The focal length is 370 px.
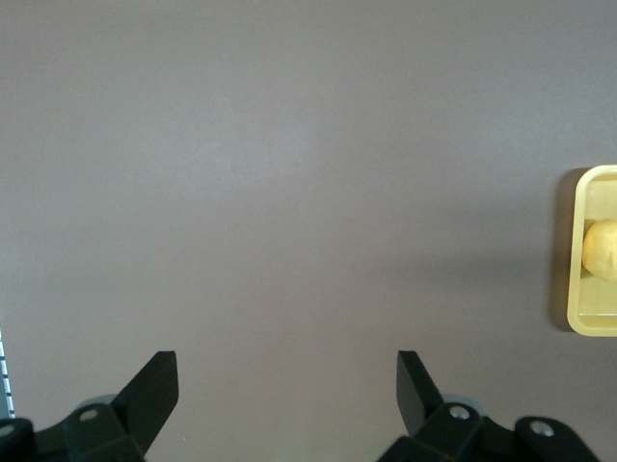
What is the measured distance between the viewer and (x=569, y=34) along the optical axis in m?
0.534

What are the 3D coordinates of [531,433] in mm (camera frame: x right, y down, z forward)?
(56, 51, 95)

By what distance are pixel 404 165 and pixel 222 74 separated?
328mm

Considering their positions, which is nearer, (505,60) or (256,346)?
(505,60)

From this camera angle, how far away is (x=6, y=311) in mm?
726

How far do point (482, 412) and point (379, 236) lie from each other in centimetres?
35.1

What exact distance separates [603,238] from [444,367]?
30.8cm

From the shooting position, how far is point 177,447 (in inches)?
28.39

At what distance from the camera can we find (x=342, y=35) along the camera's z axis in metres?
0.573

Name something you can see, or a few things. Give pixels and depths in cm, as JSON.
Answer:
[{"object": "potato", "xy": [602, 248], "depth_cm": 53.3}]

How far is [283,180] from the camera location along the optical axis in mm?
619

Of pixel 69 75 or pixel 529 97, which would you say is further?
pixel 69 75

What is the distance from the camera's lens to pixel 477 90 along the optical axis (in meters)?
0.561

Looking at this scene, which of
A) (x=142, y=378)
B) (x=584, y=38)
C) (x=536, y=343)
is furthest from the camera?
(x=536, y=343)

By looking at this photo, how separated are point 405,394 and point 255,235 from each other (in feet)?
1.704

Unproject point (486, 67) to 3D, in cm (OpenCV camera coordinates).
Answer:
(26.2, -25.1, 55.4)

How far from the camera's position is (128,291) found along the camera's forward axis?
26.98 inches

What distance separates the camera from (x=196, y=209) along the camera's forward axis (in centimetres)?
64.4
